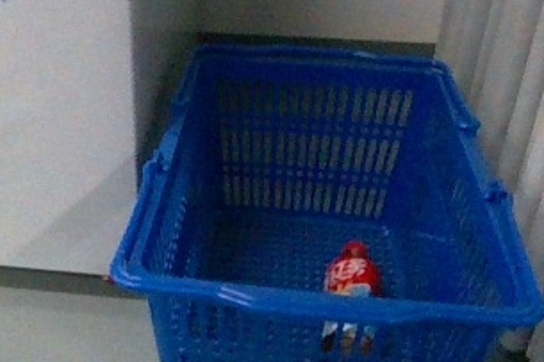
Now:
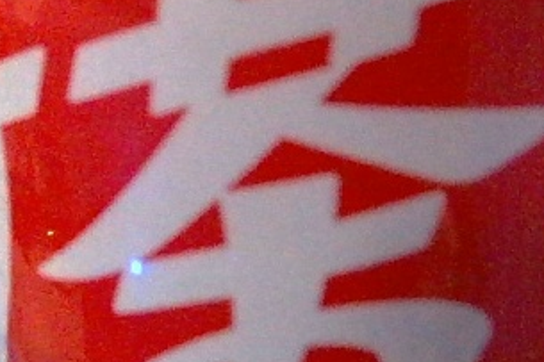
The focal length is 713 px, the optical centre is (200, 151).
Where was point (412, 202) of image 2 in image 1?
out of view
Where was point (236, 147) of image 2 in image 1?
out of view
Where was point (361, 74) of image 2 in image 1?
out of view
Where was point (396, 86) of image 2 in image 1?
out of view
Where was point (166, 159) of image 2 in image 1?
out of view
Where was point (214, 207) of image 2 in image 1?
out of view
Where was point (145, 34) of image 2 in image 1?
out of view
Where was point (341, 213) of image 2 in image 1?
out of view
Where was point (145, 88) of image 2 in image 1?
out of view
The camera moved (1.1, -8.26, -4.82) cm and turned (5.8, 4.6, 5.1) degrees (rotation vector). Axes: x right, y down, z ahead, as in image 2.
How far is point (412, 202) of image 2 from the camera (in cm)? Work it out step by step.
In image 1: out of view, so can't triangulate
Depth by eye ≈ 6.4 cm
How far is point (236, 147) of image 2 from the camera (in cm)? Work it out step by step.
In image 1: out of view, so can't triangulate
Depth by eye ≈ 6.3 cm
